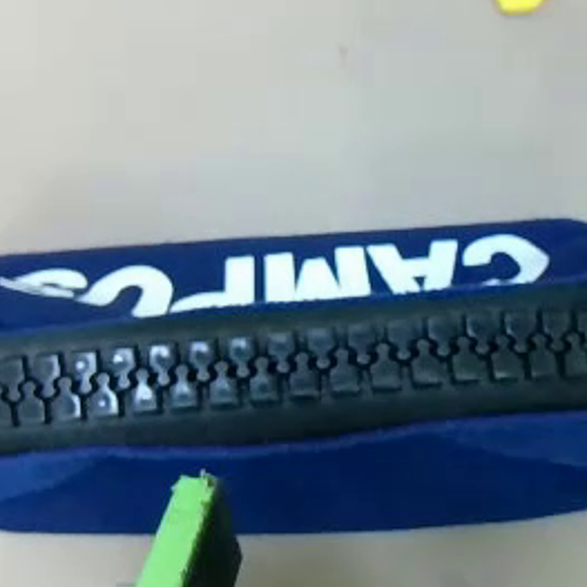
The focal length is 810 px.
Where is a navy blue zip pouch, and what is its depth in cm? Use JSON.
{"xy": [458, 376], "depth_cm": 18.5}
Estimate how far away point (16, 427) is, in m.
0.18
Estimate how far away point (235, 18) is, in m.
0.25
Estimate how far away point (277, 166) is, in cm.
24.8
